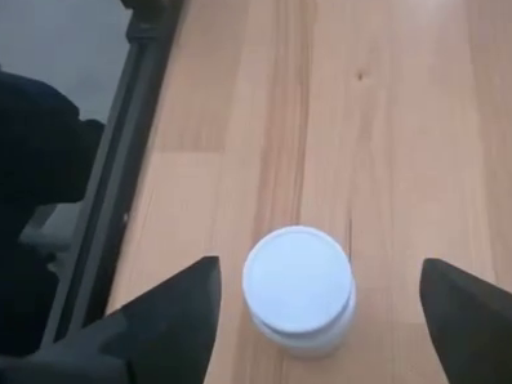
### Measured only along the gripper's pointing direction, how far away from the fingertips is the round cap at 298,278? No need to be exact.
Approx. 0.02 m.

